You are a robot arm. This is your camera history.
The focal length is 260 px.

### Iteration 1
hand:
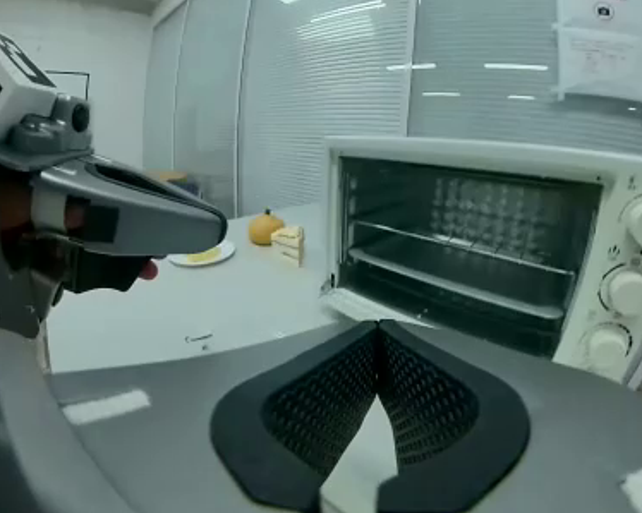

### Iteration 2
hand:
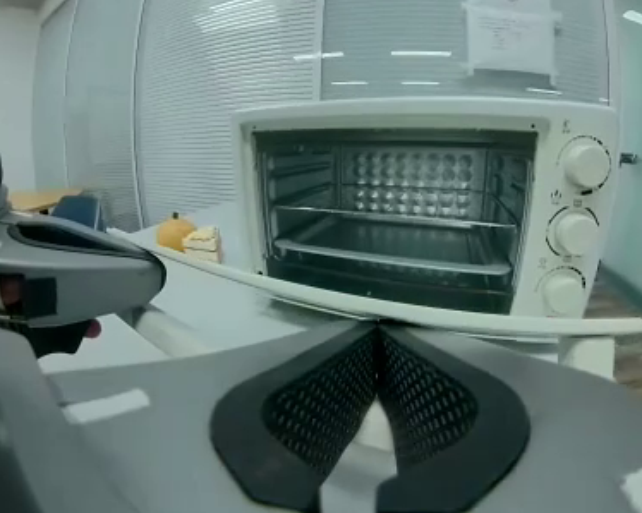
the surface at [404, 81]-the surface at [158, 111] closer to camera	The surface at [404, 81].
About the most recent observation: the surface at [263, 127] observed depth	0.28 m.
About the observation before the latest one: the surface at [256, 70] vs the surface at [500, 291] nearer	The surface at [500, 291].
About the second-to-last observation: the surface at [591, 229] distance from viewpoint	0.16 m.
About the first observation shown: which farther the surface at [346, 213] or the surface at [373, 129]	The surface at [373, 129].
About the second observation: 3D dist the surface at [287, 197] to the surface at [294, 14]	0.85 m.
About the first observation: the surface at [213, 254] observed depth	0.59 m.
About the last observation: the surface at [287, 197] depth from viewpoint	0.38 m.
